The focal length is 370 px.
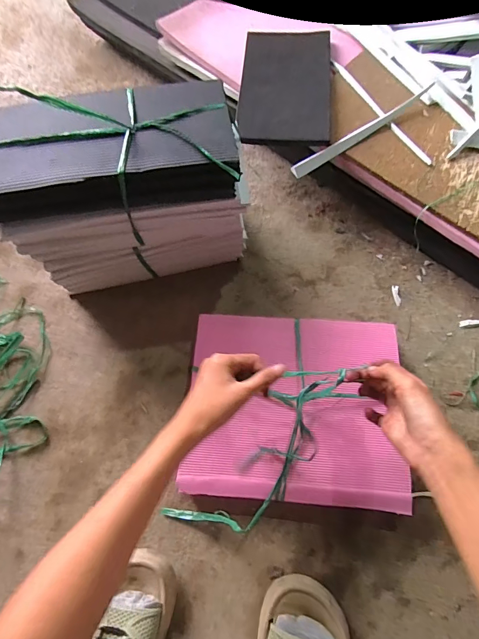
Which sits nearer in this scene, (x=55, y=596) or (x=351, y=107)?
(x=55, y=596)

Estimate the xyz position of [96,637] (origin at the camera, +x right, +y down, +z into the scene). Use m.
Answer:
(-0.154, 0.342, 0.403)

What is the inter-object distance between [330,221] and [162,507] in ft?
1.73

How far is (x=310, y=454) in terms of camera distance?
0.48 meters

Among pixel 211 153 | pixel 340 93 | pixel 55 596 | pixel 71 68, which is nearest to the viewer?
pixel 55 596

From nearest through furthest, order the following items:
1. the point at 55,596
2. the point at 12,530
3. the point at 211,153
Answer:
the point at 55,596 → the point at 211,153 → the point at 12,530

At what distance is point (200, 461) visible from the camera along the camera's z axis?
18.72 inches

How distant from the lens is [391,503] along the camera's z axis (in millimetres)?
461

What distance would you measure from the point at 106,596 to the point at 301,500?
256 millimetres

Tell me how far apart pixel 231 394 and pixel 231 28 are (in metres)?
0.71

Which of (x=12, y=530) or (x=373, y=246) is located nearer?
(x=12, y=530)

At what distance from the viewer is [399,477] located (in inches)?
18.26

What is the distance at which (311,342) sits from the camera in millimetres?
531

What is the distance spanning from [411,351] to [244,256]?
11.98 inches

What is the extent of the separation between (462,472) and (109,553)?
28.7cm

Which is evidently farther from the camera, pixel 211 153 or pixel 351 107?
pixel 351 107

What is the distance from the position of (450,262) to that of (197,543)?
573mm

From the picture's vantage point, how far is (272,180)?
2.274 ft

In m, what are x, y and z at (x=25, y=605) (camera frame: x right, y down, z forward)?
(-0.143, 0.191, 0.250)

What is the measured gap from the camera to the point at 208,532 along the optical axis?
1.601ft

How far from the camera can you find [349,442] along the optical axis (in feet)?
1.58

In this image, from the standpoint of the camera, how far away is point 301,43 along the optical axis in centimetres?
68.7

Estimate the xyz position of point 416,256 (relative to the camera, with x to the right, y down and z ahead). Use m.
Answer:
(0.298, -0.107, 0.631)
